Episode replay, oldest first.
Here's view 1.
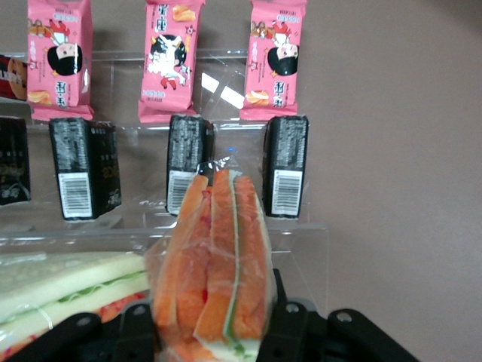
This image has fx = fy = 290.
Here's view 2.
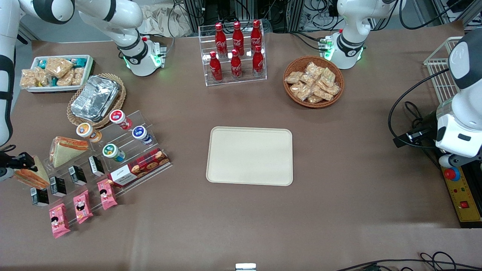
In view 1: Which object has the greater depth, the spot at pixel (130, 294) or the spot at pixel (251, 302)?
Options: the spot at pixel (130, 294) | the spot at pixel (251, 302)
the spot at pixel (130, 294)
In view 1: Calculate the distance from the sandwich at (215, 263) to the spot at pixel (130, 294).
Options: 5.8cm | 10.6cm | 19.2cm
10.6cm
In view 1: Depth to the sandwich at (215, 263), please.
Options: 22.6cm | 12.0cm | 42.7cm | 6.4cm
12.0cm
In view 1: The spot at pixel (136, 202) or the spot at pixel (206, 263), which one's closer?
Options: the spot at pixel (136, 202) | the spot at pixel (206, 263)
the spot at pixel (206, 263)
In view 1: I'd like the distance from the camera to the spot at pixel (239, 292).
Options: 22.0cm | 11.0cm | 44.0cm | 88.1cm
11.0cm
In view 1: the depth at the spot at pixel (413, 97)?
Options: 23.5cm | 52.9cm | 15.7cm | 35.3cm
35.3cm
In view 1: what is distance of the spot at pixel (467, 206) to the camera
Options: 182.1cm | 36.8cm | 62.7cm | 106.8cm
36.8cm
